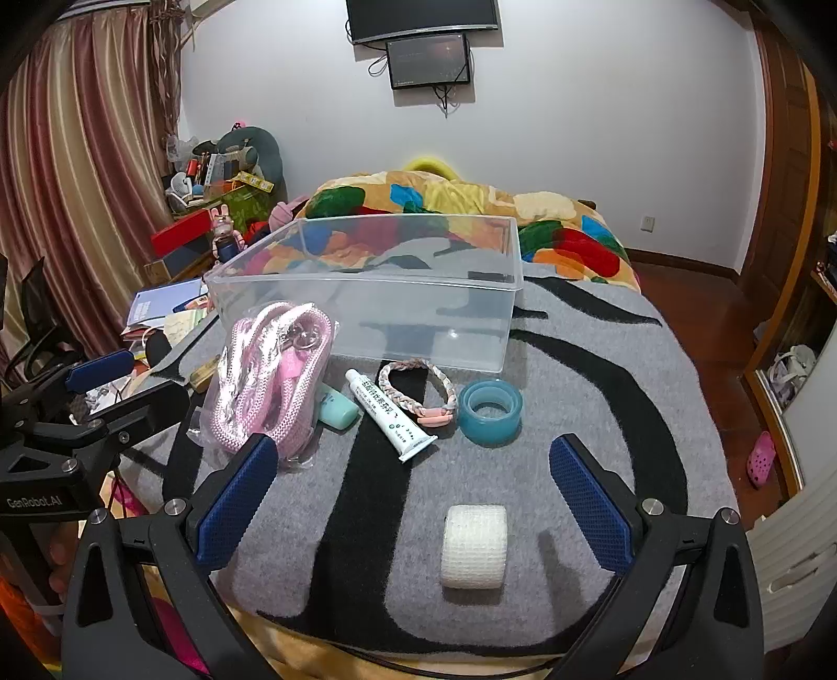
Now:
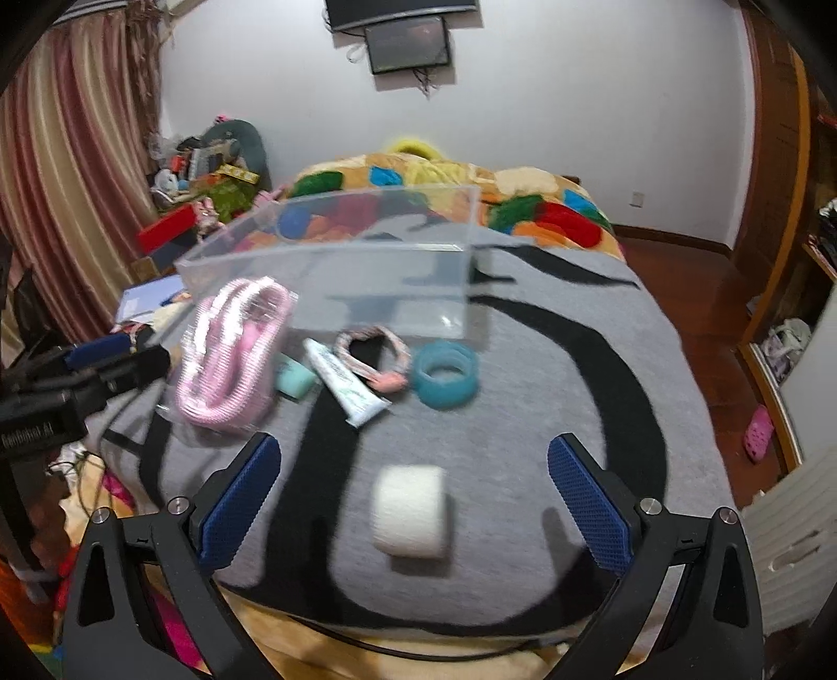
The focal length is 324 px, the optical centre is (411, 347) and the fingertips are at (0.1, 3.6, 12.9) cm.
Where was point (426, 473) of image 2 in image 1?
[489, 511]
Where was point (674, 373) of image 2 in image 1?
[693, 410]
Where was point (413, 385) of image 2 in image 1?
[458, 421]
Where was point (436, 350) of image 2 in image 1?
[480, 387]
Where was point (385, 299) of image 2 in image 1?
[422, 330]
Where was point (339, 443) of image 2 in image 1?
[386, 477]
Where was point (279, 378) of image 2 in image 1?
[321, 408]
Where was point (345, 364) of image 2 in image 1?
[389, 397]
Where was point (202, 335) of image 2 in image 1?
[238, 359]
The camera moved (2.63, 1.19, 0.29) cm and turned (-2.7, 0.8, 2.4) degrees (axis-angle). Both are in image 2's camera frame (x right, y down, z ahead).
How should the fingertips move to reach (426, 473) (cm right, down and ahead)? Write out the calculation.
Same point in image 1: (489, 511)
Lens distortion: too large to triangulate
Depth by eye ≈ 11.3 cm
Right of the camera ≈ 0.6 cm
Down from the camera ≈ 4.6 cm
Offset = (right, down, depth) - fingertips = (0.6, 4.6, 11.3) - (0.1, 3.6, 12.9) = (0.5, 1.0, -1.6) cm
Between the fingers? yes
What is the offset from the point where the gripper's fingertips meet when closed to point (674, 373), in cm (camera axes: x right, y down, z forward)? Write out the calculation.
Same point in image 1: (693, 410)
Lens distortion: too large to triangulate
Depth by eye ≈ 17.5 cm
Right of the camera ≈ 18.9 cm
Down from the camera ≈ 1.8 cm
Offset = (right, down, depth) - fingertips = (18.9, 1.8, 17.5) - (0.1, 3.6, 12.9) = (18.8, -1.8, 4.6) cm
Between the fingers? no
